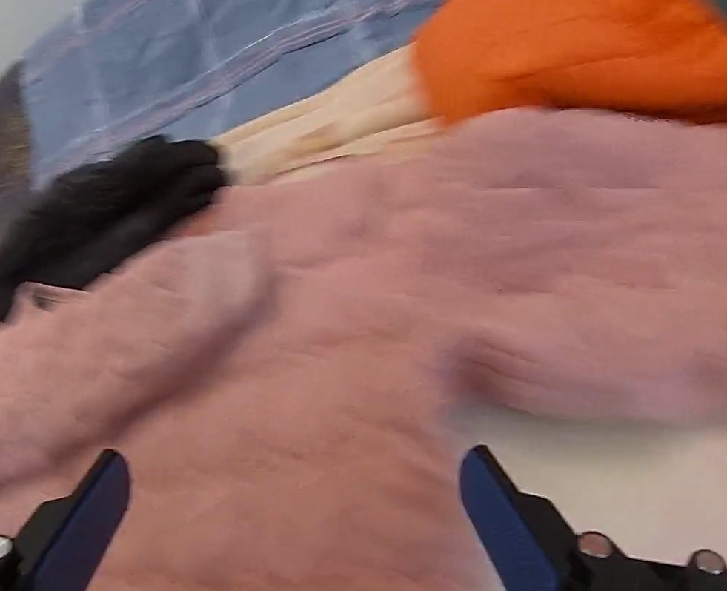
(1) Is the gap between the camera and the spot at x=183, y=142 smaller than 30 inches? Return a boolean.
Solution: True
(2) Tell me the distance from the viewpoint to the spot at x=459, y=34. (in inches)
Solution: About 12.2 inches
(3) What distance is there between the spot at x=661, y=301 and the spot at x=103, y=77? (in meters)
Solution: About 1.103 meters
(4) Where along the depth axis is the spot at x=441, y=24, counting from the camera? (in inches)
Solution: About 14.7 inches
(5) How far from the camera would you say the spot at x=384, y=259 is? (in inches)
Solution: About 9.1 inches
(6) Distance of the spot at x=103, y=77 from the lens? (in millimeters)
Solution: About 836 millimeters
